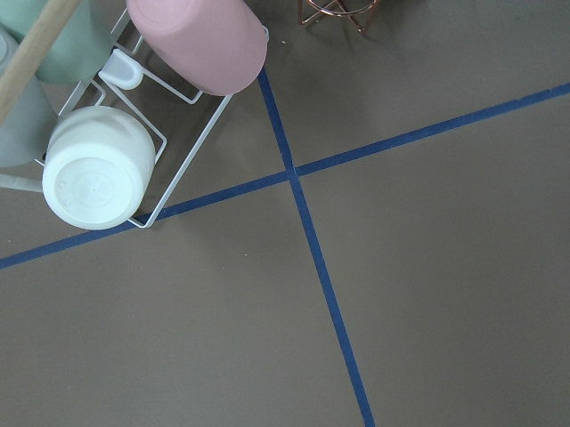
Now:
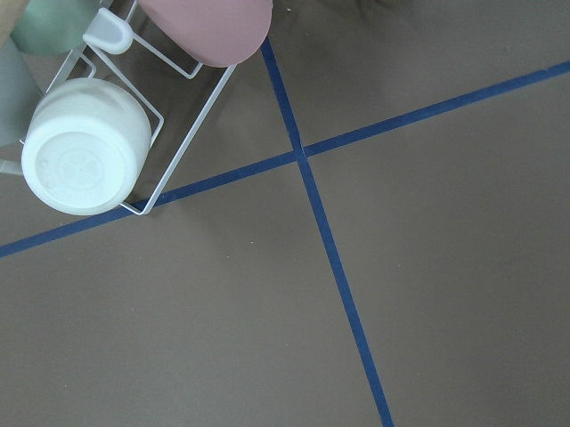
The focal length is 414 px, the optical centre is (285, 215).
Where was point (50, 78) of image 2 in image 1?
[63, 101]
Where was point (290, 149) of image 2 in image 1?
[283, 169]
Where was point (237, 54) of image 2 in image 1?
[234, 85]
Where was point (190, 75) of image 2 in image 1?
[191, 100]
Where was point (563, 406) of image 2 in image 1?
[535, 412]
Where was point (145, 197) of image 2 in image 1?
[148, 212]
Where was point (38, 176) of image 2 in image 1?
[57, 195]
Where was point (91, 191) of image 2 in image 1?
[102, 208]
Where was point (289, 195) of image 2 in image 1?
[281, 211]
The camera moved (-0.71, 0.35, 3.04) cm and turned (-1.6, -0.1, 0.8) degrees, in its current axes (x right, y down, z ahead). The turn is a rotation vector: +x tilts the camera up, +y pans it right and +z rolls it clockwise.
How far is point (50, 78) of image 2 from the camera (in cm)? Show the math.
In image 1: (63, 101)
Lens distortion: small
Without the rotation = (63, 101) rotated by (1.6, 0.1, -0.8) degrees = (60, 92)
Disparity in y = 92 - 78 = 14 px
Pixels from centre = 92 - 215 = -123 px
Depth = (focal length × move down - pixels from centre × move ahead) / disparity = (414 × 0.35 - (-123) × 3.04) / 14 = (144.9 - (-373.92)) / 14 = 518.82 / 14 = 37.1 cm
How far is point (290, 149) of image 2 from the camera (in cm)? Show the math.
In image 1: (283, 169)
Lens distortion: small
Without the rotation = (283, 169) rotated by (1.6, 0.1, -0.8) degrees = (283, 157)
Disparity in y = 157 - 149 = 8 px, too small to triangulate
Depth ≈ 37.7 cm
